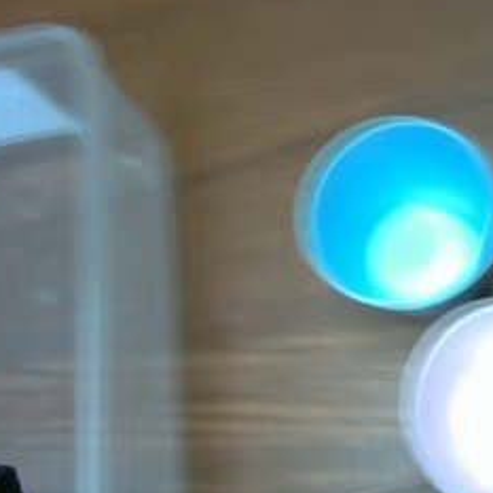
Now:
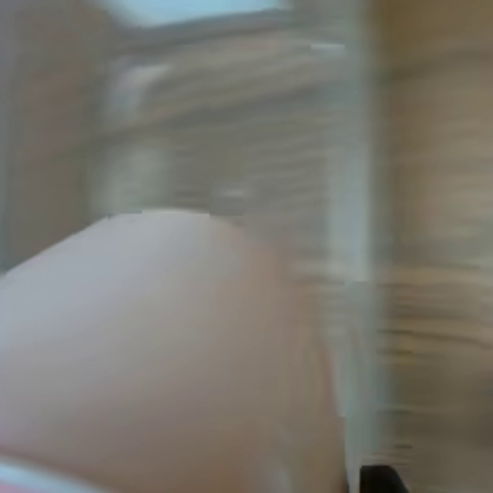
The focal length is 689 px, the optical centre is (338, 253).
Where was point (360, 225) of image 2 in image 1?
[158, 317]
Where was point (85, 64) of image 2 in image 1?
out of view
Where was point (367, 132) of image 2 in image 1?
[163, 232]
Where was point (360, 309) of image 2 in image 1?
[159, 396]
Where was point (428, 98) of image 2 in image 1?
[214, 198]
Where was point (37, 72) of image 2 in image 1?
out of view
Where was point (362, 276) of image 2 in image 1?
[160, 364]
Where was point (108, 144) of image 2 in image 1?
out of view
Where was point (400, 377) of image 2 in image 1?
[196, 458]
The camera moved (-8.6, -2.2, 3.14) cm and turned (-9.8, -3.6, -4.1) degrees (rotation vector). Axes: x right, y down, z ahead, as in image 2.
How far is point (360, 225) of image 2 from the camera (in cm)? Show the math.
In image 1: (158, 317)
Lens distortion: small
Without the rotation = (158, 317) rotated by (9.8, 3.6, 4.1) degrees = (204, 188)
Shift in x = 204 - 360 = -156 px
Pixels from centre = 204 - 338 = -134 px
Depth = (focal length * move right - pixels from centre * move ahead) / shift = (689 * (-8.6) - (-134) * 3.14) / (-156) = (-5925.4 - (-420.76)) / (-156) = -5504.64 / (-156) = 35.3 cm
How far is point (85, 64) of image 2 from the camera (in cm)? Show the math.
In image 1: out of view, so can't triangulate
Estimated depth ≈ 38.0 cm
